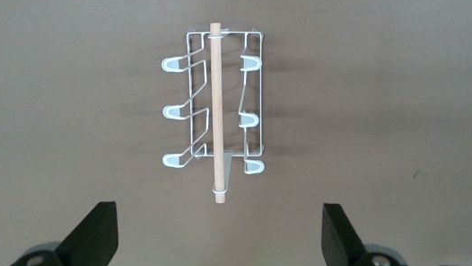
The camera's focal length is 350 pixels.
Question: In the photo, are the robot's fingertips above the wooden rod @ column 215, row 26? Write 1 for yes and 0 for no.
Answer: 0

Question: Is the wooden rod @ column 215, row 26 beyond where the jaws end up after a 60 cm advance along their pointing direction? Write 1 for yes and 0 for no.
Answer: 0

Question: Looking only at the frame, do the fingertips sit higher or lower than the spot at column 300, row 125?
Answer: lower

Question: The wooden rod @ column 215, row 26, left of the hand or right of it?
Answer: left

